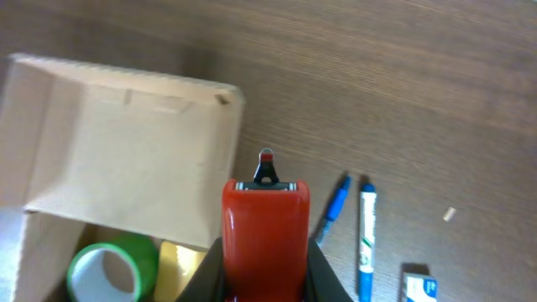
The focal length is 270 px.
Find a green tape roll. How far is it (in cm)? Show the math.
Pixel: (90, 286)
Edges: (69, 268), (157, 268)
Span in pixels = 157 - 69 = 88 px
True span ~ 9.7 cm
Depth = focal length * true span / span in pixels = 270 * 9.7 / 88 = 29.8 cm
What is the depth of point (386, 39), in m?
0.322
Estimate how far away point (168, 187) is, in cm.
24.7
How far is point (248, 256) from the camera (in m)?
0.072
